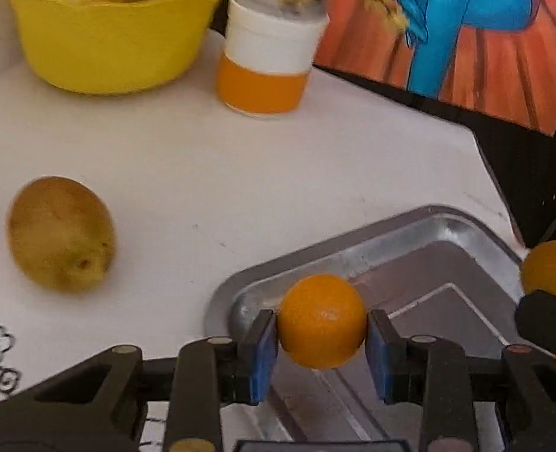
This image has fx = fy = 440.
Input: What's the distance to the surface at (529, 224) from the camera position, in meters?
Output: 0.935 m
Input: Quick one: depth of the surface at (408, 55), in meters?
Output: 0.683 m
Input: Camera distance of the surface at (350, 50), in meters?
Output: 0.686 m
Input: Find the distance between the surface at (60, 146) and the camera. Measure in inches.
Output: 11.3 in
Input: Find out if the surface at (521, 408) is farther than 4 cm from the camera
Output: yes
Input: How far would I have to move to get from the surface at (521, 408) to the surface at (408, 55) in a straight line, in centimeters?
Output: 71.6 cm
